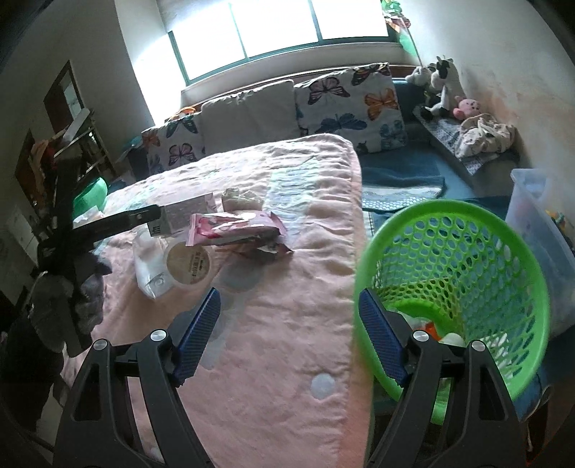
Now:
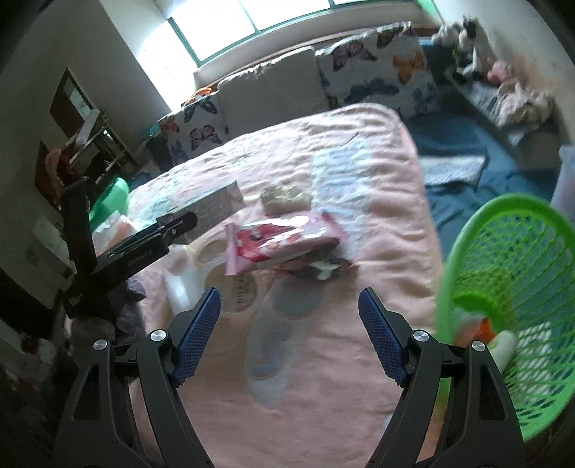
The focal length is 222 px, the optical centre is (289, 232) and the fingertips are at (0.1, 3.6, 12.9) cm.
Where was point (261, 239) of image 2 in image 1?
[216, 224]
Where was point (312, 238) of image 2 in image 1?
[257, 226]
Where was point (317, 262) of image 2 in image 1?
[260, 247]
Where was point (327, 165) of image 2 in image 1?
[282, 180]
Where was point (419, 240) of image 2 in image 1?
[347, 234]
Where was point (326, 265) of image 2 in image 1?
[266, 250]
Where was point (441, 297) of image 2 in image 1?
[360, 274]
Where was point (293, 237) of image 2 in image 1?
[241, 224]
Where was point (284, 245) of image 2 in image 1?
[233, 228]
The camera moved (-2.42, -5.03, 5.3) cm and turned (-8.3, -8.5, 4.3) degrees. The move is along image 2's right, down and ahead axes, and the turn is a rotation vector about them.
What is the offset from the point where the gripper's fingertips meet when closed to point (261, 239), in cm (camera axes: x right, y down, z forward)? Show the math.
In image 1: (216, 224)
Lens distortion: small
Corrected for the turn = (216, 224) rotated by (8.3, 8.5, -4.3) degrees = (249, 196)
Shift in y = 196 - 239 = -43 px
Pixels from centre = 196 - 232 = -36 px
Depth = (focal length · move down - pixels from centre · move ahead) / shift = (222 · (-5.03) - (-36) · 5.3) / (-43) = (-1116.66 - (-190.8)) / (-43) = -925.86 / (-43) = 21.5 cm
Right of the camera = (x - centre x) · depth / focal length = (261 - 289) · 21.5 / 222 = -2.7 cm
Down from the camera = (y - centre y) · depth / focal length = (239 - 232) · 21.5 / 222 = 0.7 cm
Offset = (right, down, depth) - fingertips = (-2.7, 0.7, 21.5) - (0.1, 3.6, 12.9) = (-2.8, -2.9, 8.6) cm
Would closing now pinch that exact spot? no
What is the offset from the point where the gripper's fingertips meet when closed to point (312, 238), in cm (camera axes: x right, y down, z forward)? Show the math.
In image 1: (257, 226)
Lens distortion: small
Corrected for the turn = (257, 226) rotated by (8.3, 8.5, -4.3) degrees = (288, 195)
Shift in y = 195 - 238 = -43 px
Pixels from centre = 195 - 232 = -37 px
Depth = (focal length · move down - pixels from centre · move ahead) / shift = (222 · (-5.03) - (-37) · 5.3) / (-43) = (-1116.66 - (-196.1)) / (-43) = -920.56 / (-43) = 21.4 cm
Right of the camera = (x - centre x) · depth / focal length = (312 - 289) · 21.4 / 222 = 2.2 cm
Down from the camera = (y - centre y) · depth / focal length = (238 - 232) · 21.4 / 222 = 0.6 cm
Offset = (right, down, depth) - fingertips = (2.2, 0.6, 21.4) - (0.1, 3.6, 12.9) = (2.1, -3.0, 8.5) cm
Would closing now pinch that exact spot? no
